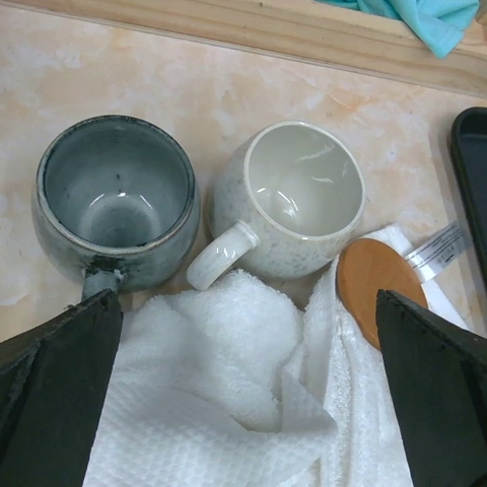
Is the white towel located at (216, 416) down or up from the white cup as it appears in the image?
Down.

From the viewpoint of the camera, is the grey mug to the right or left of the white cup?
Left.

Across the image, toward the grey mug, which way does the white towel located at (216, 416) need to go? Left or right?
Left.

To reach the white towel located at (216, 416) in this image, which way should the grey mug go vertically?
Down.

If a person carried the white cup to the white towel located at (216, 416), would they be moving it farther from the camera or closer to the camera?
Closer.

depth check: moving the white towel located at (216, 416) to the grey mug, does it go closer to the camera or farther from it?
Farther.

